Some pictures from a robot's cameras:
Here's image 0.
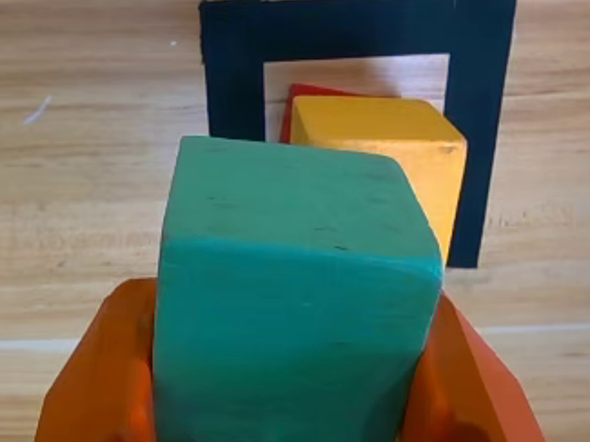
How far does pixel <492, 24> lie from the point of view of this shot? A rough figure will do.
Pixel <492, 24> sits 0.25 m from the camera.

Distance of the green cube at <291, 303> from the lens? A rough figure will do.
Seen from the camera, the green cube at <291, 303> lies at a depth of 0.11 m.

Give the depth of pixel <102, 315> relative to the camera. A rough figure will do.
The distance from the camera to pixel <102, 315> is 0.12 m.

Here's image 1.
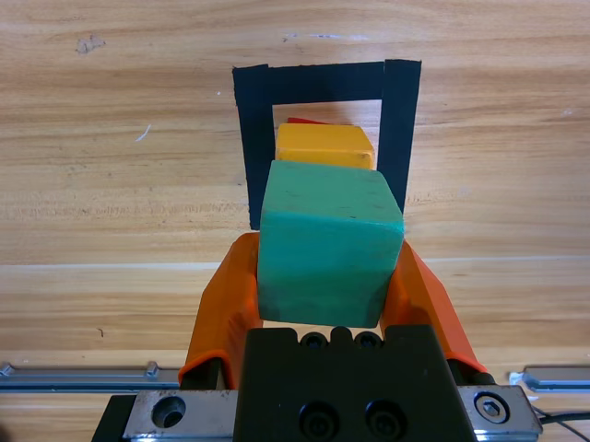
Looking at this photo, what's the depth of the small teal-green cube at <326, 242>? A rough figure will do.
From the viewpoint of this photo, the small teal-green cube at <326, 242> is 0.11 m away.

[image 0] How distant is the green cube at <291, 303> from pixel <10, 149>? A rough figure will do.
The distance of pixel <10, 149> from the green cube at <291, 303> is about 0.18 m.

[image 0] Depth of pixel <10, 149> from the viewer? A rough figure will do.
Pixel <10, 149> has a depth from the camera of 0.25 m.

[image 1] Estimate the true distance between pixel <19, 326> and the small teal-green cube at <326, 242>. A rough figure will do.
The estimated distance from the small teal-green cube at <326, 242> to pixel <19, 326> is 0.32 m.

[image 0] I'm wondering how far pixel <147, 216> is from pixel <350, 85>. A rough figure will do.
Taking depth into account, pixel <350, 85> and pixel <147, 216> are 0.09 m apart.

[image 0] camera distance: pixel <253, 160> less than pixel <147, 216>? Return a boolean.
True

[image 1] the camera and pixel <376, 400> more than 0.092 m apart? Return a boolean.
False

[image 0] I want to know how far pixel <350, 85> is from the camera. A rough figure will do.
The range from the camera to pixel <350, 85> is 0.25 m.

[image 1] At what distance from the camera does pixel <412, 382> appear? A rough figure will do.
Looking through the camera, pixel <412, 382> is about 0.07 m away.

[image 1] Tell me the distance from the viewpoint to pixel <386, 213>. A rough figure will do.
Measured from the camera, pixel <386, 213> is 0.11 m away.

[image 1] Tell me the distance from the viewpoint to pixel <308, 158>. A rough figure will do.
Pixel <308, 158> lies at roughly 0.14 m from the camera.

